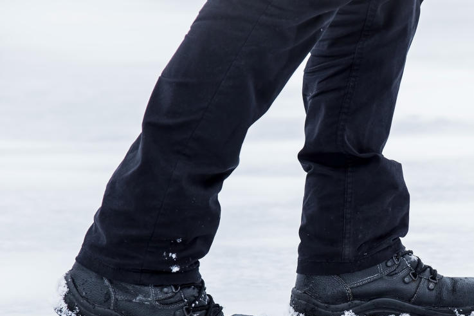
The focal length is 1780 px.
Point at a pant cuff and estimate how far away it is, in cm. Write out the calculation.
Location: (137, 272)
Edges: (75, 260), (200, 280)
Span in the image = √((200 − 75)² + (280 − 260)²) = 127 px
Physical span ≈ 16.2 cm
Depth = focal length × physical span / span in the image = 1780 × 16.2 / 127 = 227.1 cm
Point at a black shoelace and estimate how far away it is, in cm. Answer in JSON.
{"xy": [198, 305], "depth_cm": 232.7}
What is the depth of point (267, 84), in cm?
225.2
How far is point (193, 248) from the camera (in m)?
2.293
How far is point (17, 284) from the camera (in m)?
2.750
